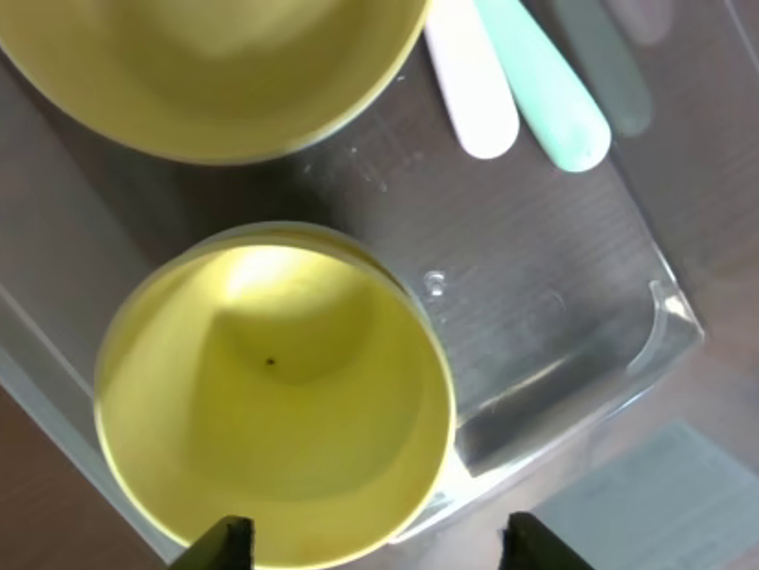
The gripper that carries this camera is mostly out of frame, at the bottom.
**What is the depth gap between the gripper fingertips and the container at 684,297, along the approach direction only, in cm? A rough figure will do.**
15 cm

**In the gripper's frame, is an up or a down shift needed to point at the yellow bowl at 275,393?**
down

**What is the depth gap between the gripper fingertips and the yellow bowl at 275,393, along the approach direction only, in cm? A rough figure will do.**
10 cm

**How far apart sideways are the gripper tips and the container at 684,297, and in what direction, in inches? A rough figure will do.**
right 5 in

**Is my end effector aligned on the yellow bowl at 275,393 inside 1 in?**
nope

